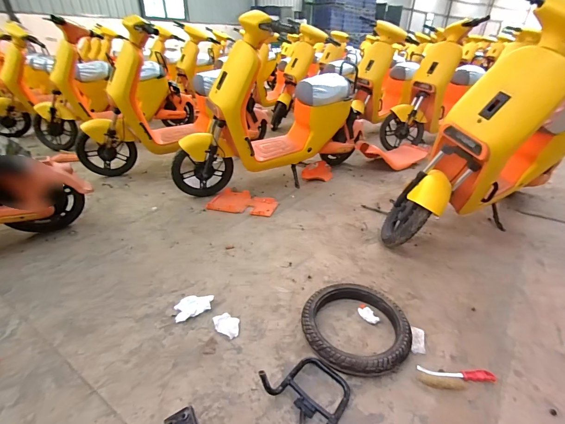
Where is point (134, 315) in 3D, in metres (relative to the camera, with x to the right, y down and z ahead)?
(-0.519, 0.363, 1.039)

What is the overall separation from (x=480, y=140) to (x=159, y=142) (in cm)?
188.2

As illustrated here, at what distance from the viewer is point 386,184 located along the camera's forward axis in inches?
80.90

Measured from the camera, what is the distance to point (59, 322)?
0.984 metres

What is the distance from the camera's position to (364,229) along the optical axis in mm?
1578

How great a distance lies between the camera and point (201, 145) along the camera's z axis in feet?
5.435

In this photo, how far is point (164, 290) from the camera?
3.833 ft

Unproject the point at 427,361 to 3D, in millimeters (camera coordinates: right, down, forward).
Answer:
(458, 473, 936)

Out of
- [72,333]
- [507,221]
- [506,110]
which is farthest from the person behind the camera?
[507,221]

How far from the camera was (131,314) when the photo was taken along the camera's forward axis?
1.043 meters

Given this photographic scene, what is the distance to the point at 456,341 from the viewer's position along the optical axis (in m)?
0.997

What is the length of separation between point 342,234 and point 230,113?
0.862 metres

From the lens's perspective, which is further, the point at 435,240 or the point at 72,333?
the point at 435,240

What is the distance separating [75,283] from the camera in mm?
1129

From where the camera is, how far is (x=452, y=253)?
4.559ft

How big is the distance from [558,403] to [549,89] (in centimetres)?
97.7

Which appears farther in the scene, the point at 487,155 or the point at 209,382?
the point at 487,155

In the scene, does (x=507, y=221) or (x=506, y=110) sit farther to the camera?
(x=507, y=221)

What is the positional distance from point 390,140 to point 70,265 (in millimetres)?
2528

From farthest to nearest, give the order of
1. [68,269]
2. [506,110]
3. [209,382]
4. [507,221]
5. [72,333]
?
[507,221]
[68,269]
[506,110]
[72,333]
[209,382]

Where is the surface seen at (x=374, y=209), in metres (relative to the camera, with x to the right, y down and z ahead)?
(0.543, -0.015, 1.742)

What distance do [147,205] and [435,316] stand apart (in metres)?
1.556

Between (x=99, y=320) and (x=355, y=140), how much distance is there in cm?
192.6
